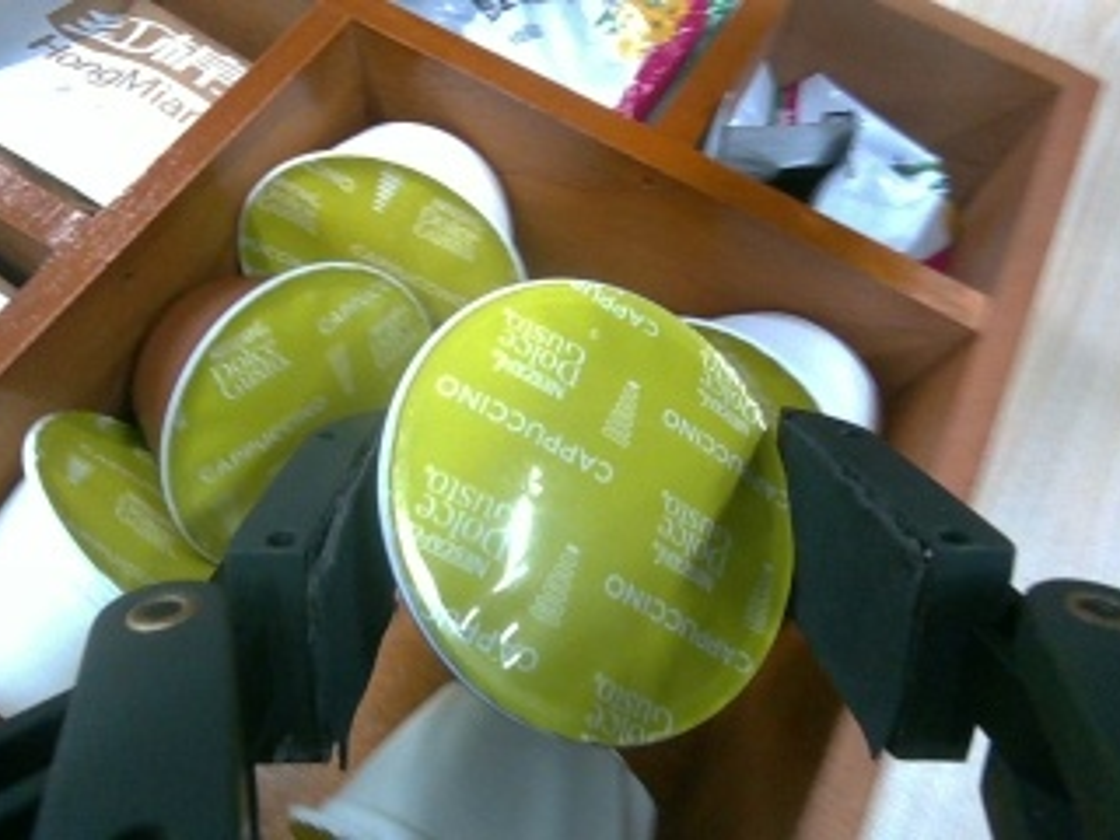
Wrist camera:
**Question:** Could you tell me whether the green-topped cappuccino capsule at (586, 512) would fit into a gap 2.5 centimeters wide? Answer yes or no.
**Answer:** no

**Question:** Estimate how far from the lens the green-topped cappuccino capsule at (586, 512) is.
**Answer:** around 3 inches

